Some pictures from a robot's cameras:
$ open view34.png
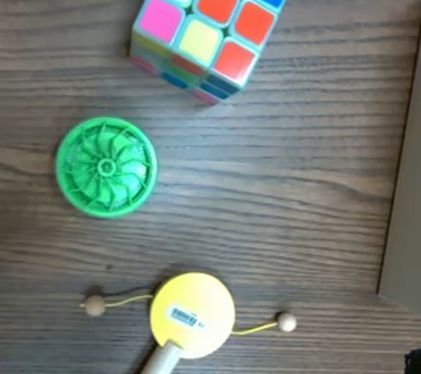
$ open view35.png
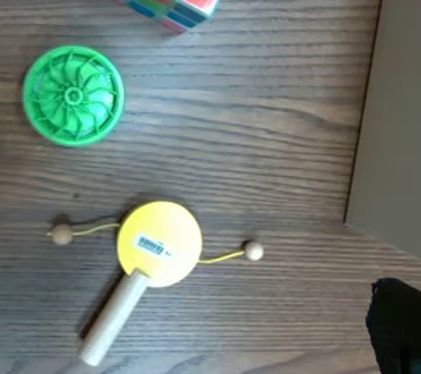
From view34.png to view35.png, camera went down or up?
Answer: down
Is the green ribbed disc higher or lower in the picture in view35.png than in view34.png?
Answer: higher
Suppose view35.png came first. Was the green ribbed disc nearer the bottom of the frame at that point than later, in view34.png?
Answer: no
